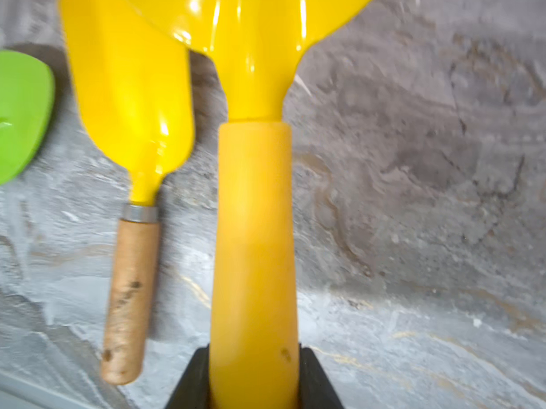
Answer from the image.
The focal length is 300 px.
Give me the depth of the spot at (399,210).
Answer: Its depth is about 13.9 cm.
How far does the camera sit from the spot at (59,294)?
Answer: Maybe 19.7 cm.
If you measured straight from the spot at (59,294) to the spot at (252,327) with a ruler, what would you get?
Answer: approx 19.6 cm
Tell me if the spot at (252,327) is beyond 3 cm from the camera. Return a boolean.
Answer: true
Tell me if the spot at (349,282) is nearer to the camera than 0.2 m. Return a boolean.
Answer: true
